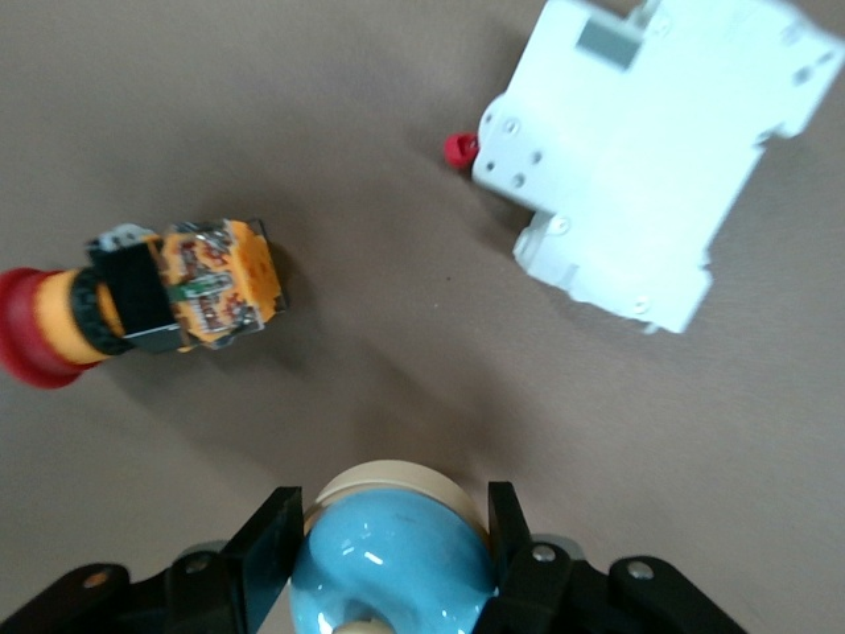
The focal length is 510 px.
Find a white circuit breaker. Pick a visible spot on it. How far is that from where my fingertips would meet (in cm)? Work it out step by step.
Where the fingertips would meet: at (391, 505), depth: about 16.4 cm
White circuit breaker: at (629, 126), depth: about 11.9 cm
Forward = object depth - fingertip depth = 11.9 - 16.4 = -4.5 cm
Right of the fingertips: about 5.8 cm
Down from the fingertips: about -10.5 cm
Straight-line distance = sqrt(forward^2 + right^2 + down^2) = sqrt((-4.5)^2 + 5.8^2 + (-10.5)^2) = 12.8 cm
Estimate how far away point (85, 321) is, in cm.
14.5
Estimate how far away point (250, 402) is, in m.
0.18
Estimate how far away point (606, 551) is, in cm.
18.3
